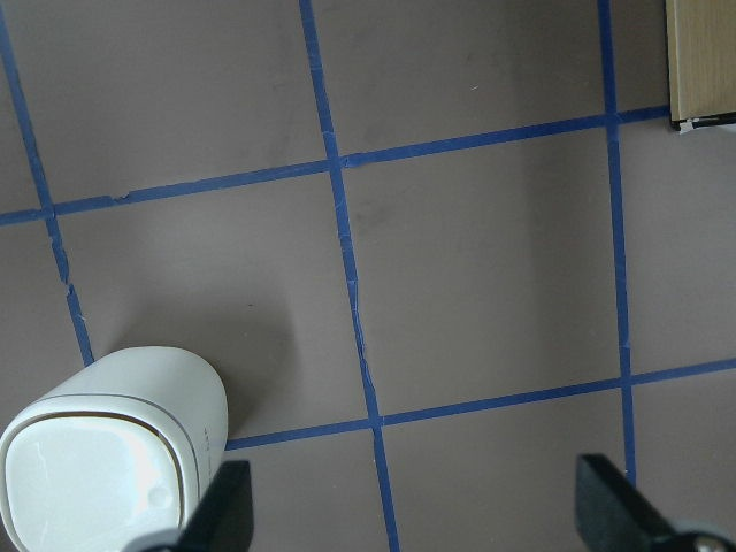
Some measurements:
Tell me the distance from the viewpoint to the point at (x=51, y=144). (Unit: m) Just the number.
0.433

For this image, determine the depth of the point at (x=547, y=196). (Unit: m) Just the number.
0.460

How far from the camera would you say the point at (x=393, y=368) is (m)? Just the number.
0.487

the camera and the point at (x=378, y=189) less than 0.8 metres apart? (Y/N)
Y

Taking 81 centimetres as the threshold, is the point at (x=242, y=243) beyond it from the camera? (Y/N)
N

